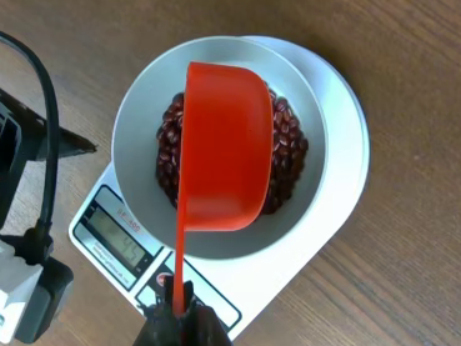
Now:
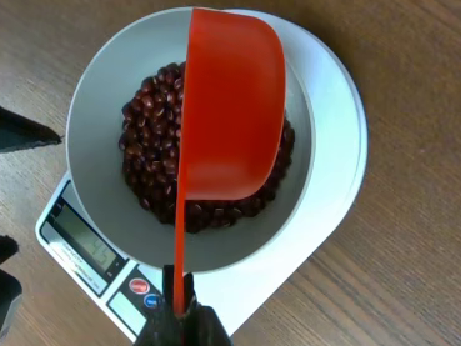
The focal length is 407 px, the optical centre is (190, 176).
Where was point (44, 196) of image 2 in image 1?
[76, 201]
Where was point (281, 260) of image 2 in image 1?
[295, 253]
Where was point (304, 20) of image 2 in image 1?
[312, 44]
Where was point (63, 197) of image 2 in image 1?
[96, 200]
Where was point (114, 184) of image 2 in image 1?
[150, 186]
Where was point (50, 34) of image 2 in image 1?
[83, 54]
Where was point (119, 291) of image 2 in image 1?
[147, 285]
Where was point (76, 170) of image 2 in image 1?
[121, 172]
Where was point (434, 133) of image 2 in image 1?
[426, 141]
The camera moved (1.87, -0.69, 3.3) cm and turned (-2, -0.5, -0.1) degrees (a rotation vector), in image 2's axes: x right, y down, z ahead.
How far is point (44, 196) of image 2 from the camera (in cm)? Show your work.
In image 1: (76, 201)
Lens distortion: small
Without the rotation = (76, 201) rotated by (2, 0.5, 0.1) degrees = (80, 187)
Disparity in x = 80 - 44 = 36 px
Pixels from centre = 80 - 190 = -110 px
Depth = (focal length * move right - pixels from centre * move ahead) / disparity = (407 * 1.87 - (-110) * 3.3) / 36 = (761.09 - (-363)) / 36 = 1124.09 / 36 = 31.2 cm
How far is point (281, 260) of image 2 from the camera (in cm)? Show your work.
In image 1: (295, 253)
Lens distortion: small
Without the rotation = (295, 253) rotated by (2, 0.5, 0.1) degrees = (298, 239)
Disparity in y = 239 - 260 = -21 px
Pixels from centre = 239 - 176 = 63 px
Depth = (focal length * move down - pixels from centre * move ahead) / disparity = (407 * (-0.69) - 63 * 3.3) / (-21) = (-280.83 - 207.9) / (-21) = -488.73 / (-21) = 23.3 cm
